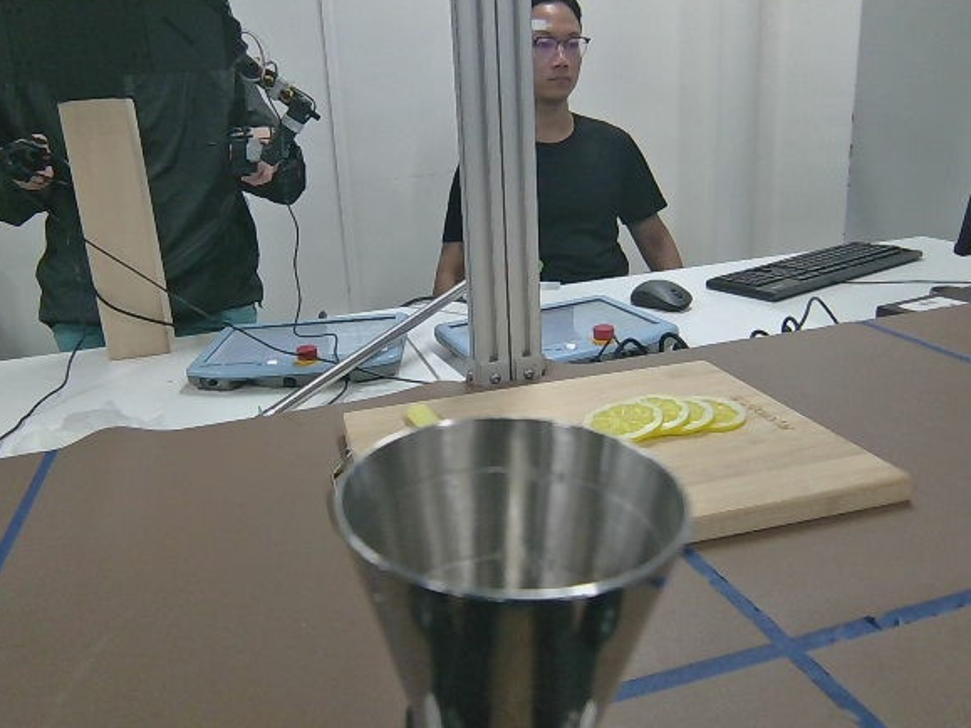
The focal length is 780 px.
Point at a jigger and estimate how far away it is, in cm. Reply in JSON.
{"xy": [514, 542], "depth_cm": 15.8}
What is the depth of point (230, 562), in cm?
47.2
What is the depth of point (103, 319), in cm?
121.7
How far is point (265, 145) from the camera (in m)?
1.296
